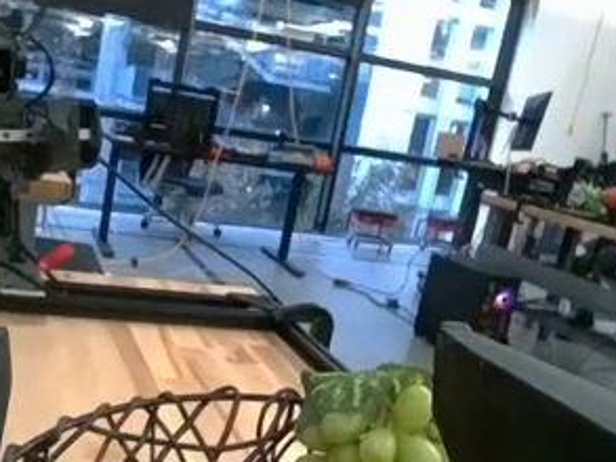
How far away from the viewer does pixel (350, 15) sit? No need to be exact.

191 inches

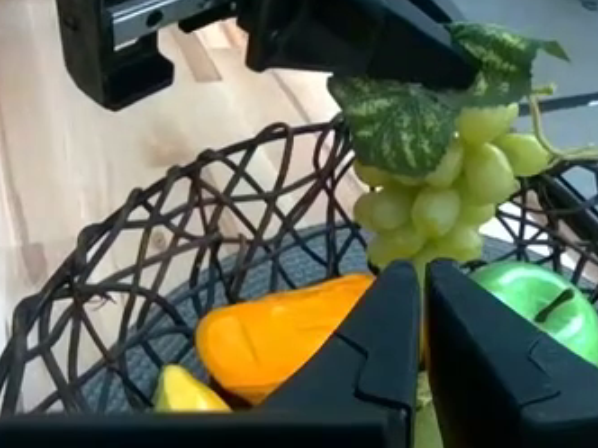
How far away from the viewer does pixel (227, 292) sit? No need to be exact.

11 inches

